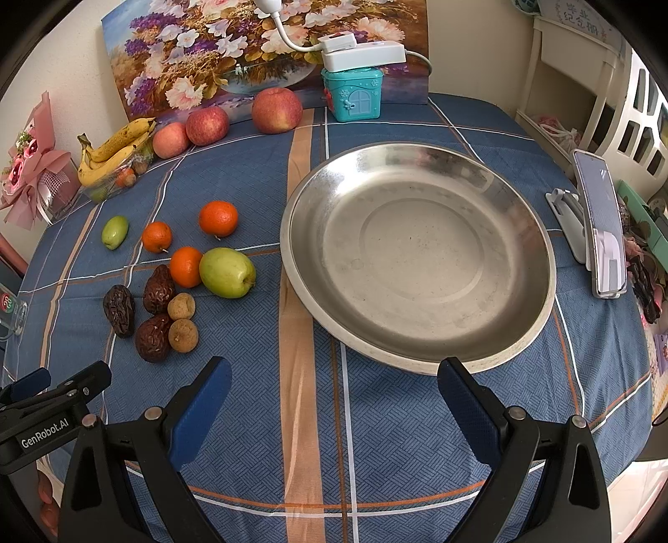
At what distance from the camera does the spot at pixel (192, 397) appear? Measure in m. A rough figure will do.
Depth: 0.07 m.
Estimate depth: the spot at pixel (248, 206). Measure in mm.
Maybe 253 mm.
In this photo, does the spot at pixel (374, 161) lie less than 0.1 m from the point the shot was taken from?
no
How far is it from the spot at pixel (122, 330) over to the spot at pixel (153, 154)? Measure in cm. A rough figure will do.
I'd say 35 cm.
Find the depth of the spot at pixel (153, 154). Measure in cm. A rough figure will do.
I'd estimate 34 cm.
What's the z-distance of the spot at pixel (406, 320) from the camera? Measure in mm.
Maybe 180 mm.
